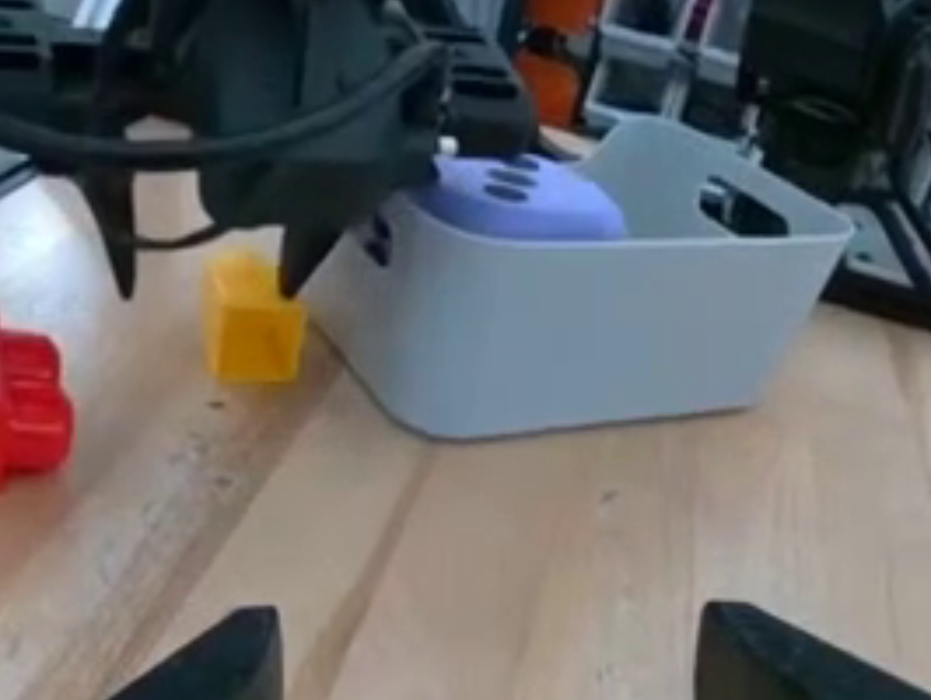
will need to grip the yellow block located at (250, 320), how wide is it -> Close to 3.5cm.
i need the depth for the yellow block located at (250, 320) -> 40.6cm.
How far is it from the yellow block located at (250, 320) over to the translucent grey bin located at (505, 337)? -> 9.2cm
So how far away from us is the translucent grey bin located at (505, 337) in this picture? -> 38.5cm, roughly.
